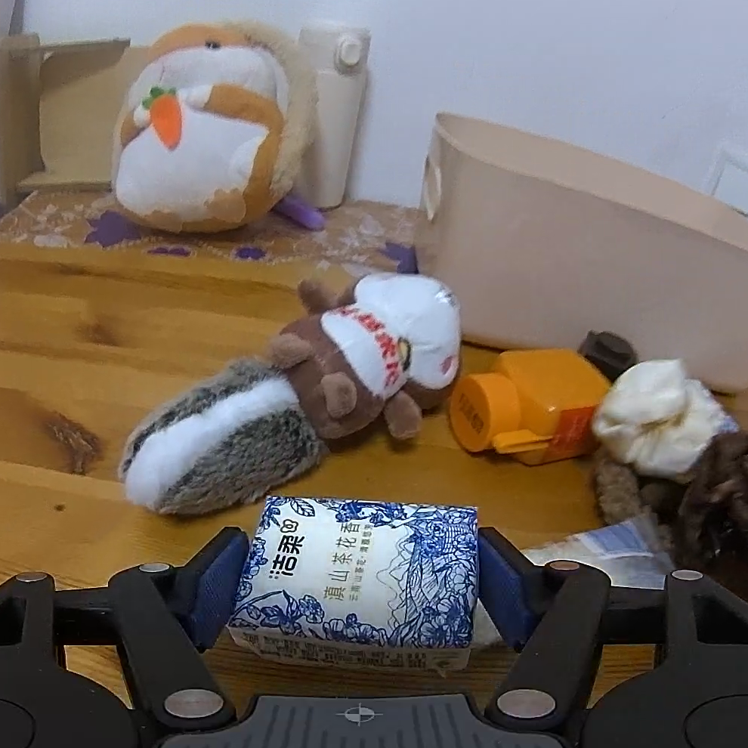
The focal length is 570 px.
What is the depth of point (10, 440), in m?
0.221
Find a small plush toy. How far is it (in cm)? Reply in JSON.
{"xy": [217, 119], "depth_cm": 34.9}
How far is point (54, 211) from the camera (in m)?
0.429
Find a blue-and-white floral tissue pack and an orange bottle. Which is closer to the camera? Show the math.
Blue-and-white floral tissue pack: at (363, 583), depth ~ 12.6 cm
Orange bottle: at (532, 409), depth ~ 25.0 cm
Depths: 12.6 < 25.0
Closer to the camera: blue-and-white floral tissue pack
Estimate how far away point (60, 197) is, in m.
0.460
